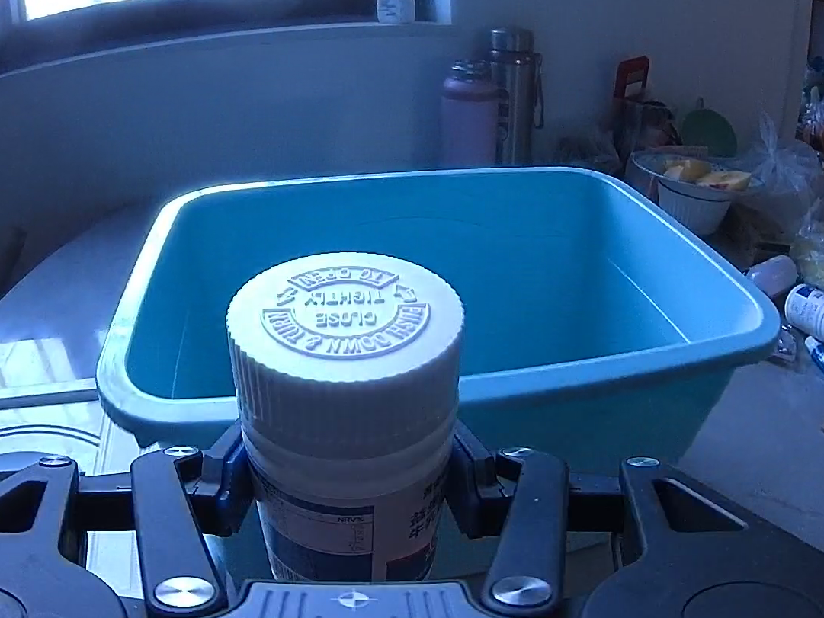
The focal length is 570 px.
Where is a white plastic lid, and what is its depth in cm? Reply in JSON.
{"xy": [344, 345], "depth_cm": 9.6}
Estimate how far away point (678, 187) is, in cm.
66.4
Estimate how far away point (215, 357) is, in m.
0.365
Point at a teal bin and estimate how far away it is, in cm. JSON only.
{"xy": [606, 328], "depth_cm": 38.8}
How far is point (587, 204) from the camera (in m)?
0.397
